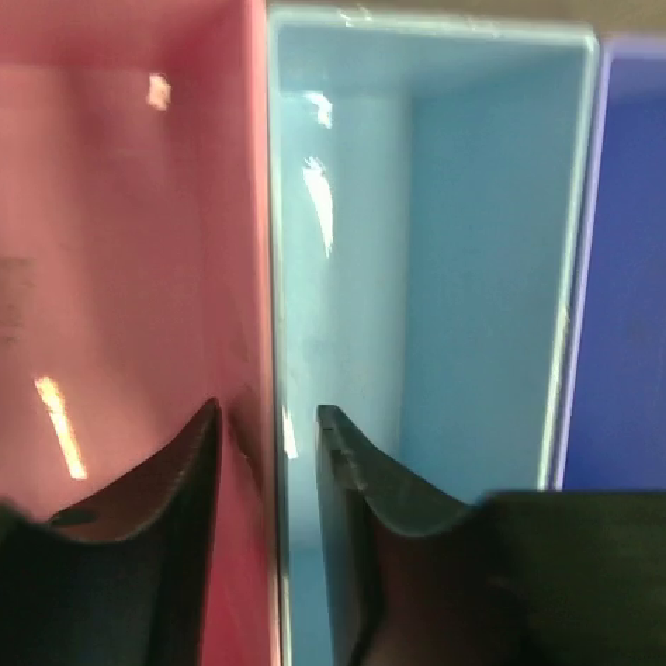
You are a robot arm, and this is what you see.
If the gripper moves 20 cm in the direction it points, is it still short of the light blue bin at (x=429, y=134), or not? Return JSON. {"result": false}
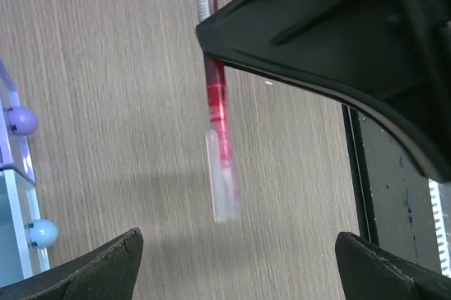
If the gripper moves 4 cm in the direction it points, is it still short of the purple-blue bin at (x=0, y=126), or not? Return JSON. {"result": true}
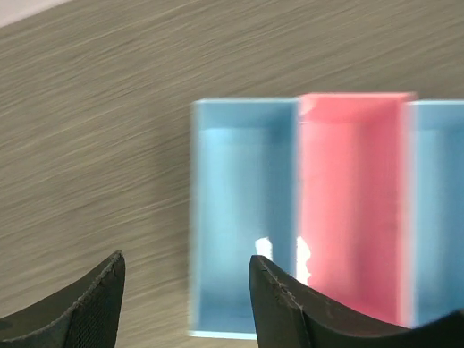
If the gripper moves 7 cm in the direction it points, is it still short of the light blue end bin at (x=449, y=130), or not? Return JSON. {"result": true}
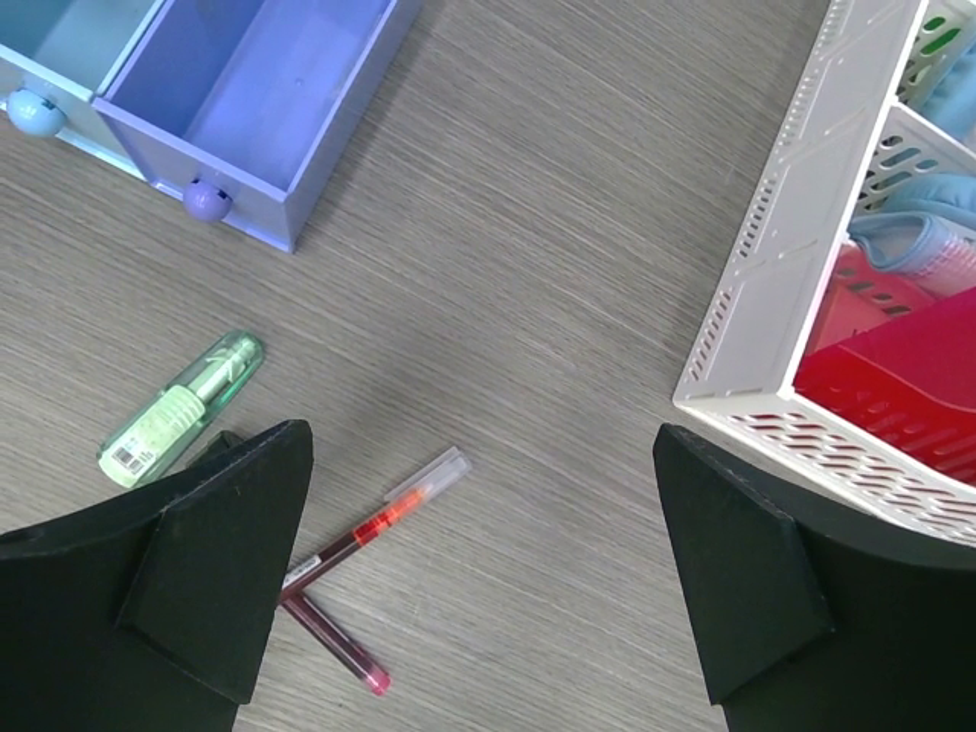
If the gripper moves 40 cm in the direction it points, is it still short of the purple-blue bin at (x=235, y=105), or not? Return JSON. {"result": false}
